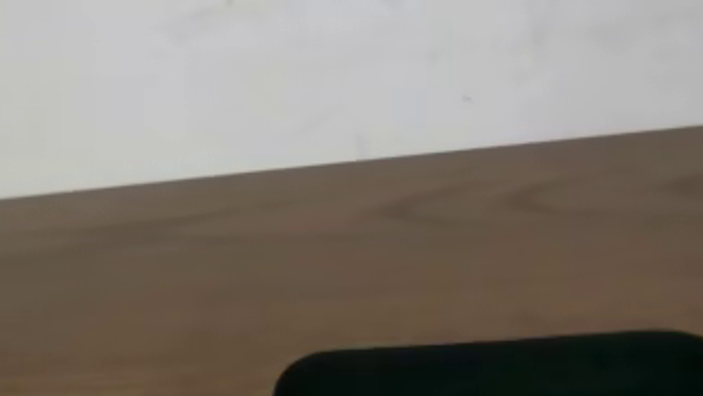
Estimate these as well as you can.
Query: What's farther from the viewpoint: point (131,388) or point (78,202)?
Result: Point (78,202)
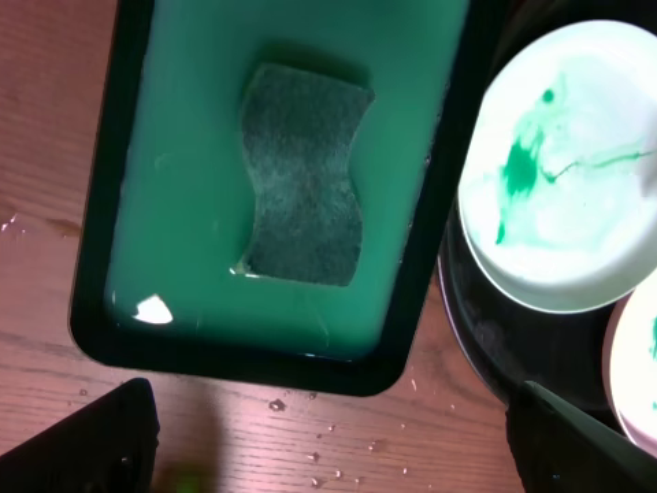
Query: What's farther from the viewpoint: point (650,162) or point (56,254)?
Result: Point (650,162)
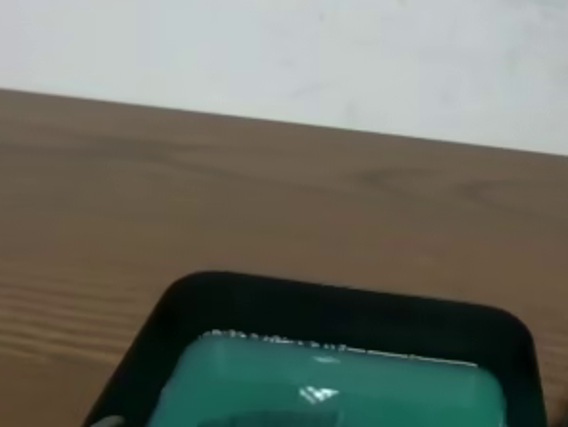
Query: What's farther from the viewpoint: point (41,284) or point (270,115)?
Result: Point (270,115)
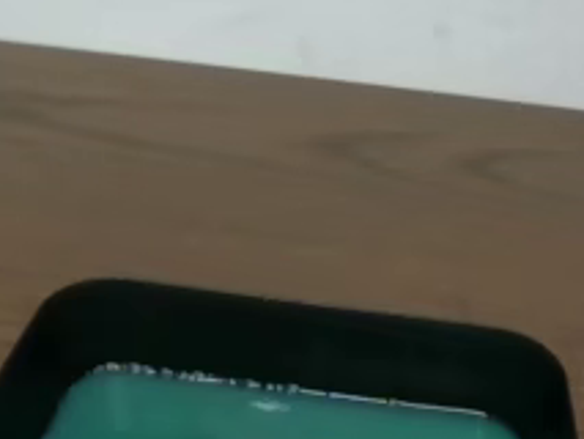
Query: What's farther from the viewpoint: point (316,382) or point (519,72)?
Result: Point (519,72)
